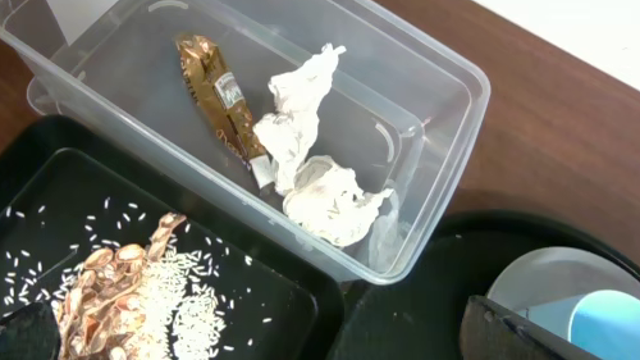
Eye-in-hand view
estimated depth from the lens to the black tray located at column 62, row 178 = 33.3 centimeters
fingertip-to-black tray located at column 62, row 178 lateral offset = left: 16.1 centimeters
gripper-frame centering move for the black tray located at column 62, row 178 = left: 16.1 centimeters and down: 7.8 centimeters
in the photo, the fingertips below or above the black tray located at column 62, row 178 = below
